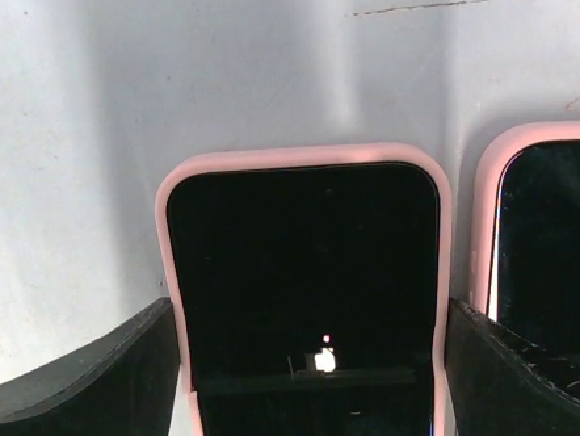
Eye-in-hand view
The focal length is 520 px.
<question>Are my jaws positioned on the left of the pink case at (386, 151)? (Y/N)</question>
<answer>Y.</answer>
<question>Is the phone at (307, 255) offset from the gripper's forward axis by at most 4.5cm? (Y/N)</question>
<answer>Y.</answer>
<question>On the screen, to get to the pink case at (386, 151), which vertical direction does the phone at (307, 255) need to take?</question>
<answer>up</answer>
<question>Does forward motion of 3.3cm put the gripper's fingertips on the far side of the point level with the pink case at (386, 151)? (Y/N)</question>
<answer>Y.</answer>
